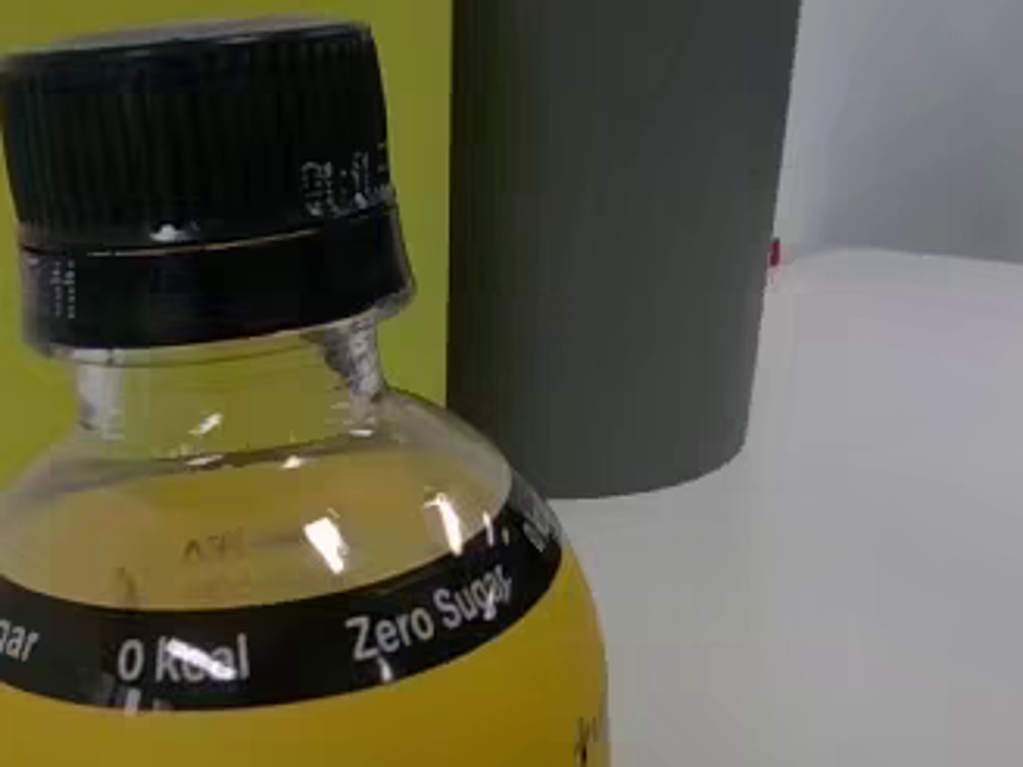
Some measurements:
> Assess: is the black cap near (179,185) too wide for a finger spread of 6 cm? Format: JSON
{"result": false}
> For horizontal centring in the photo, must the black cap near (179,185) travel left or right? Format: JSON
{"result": "right"}
